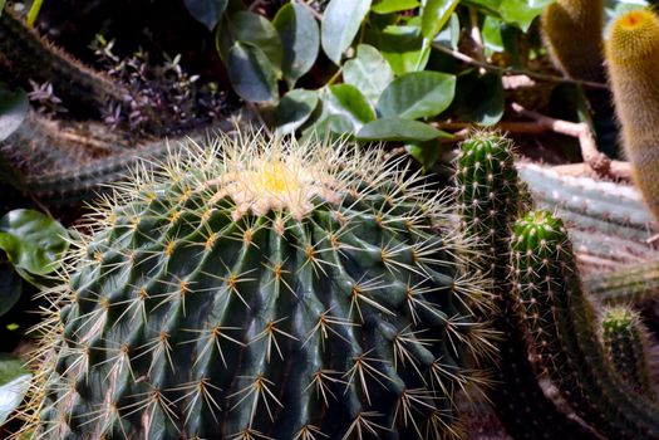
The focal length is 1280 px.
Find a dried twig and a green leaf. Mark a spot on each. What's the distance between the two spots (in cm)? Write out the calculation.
Dried twig: at (515, 71), depth ≈ 171.2 cm
Green leaf: at (399, 131), depth ≈ 150.6 cm
Offset across the image ≈ 19.1 cm
Depth offset = 171.2 - 150.6 = 20.6 cm
Total distance = √(offset across the image² + depth offset²) = √(19.1² + 20.6²) = 28.1 cm
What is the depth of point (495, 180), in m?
1.29
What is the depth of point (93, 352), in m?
1.18
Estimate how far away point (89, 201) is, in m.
1.58
